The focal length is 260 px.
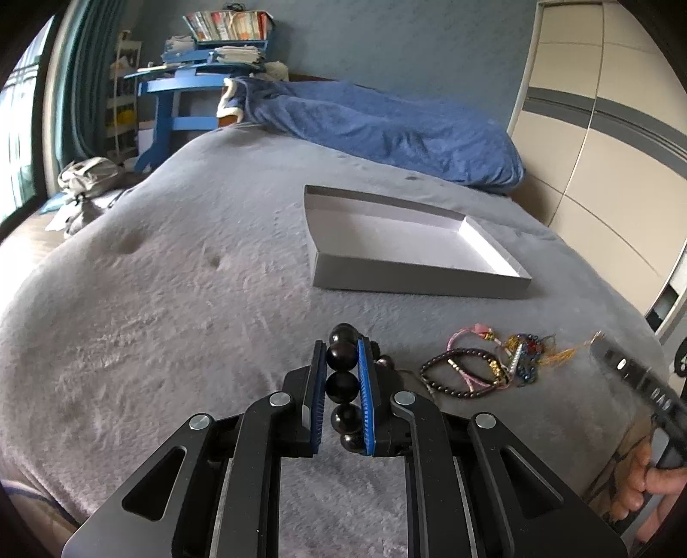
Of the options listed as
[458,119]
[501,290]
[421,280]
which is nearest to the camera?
[421,280]

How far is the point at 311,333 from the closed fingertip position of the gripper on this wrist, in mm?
68

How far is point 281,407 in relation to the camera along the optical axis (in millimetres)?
73

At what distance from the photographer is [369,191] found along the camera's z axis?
53.0 cm

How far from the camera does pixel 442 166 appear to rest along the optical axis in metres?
0.992

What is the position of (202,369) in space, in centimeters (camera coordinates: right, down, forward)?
(-8.9, 5.5, 14.5)

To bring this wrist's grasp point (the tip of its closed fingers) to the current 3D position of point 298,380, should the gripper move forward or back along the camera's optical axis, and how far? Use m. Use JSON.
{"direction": "back", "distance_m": 0.039}

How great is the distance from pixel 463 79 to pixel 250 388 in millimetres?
2203

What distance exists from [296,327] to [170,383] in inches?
3.99

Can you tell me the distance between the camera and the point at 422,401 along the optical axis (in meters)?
0.074

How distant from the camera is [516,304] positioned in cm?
29.9

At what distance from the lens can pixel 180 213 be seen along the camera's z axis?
28.3 cm

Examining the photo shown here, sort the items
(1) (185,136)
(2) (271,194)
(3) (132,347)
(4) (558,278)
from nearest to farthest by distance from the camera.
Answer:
(3) (132,347), (2) (271,194), (4) (558,278), (1) (185,136)

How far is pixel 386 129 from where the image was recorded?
0.954m

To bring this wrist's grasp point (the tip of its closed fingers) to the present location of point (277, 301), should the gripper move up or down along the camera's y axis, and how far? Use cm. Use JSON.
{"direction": "up", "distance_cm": 2.0}

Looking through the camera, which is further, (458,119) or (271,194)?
(458,119)

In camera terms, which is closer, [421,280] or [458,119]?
[421,280]

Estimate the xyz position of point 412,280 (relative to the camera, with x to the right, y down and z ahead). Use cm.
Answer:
(6.6, -0.3, 24.7)

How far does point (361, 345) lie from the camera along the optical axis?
4.41 inches

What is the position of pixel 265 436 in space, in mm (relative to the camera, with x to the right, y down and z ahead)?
(-21, 41, 60)

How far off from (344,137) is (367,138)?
94mm

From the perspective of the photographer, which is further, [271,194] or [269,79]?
[269,79]

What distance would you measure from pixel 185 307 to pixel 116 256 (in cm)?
10.9

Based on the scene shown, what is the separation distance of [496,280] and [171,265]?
0.346 metres

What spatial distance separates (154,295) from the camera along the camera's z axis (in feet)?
0.581

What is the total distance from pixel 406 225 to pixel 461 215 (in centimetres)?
11.7

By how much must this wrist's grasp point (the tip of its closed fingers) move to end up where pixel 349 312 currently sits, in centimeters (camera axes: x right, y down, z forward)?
(0.5, -1.0, 9.2)
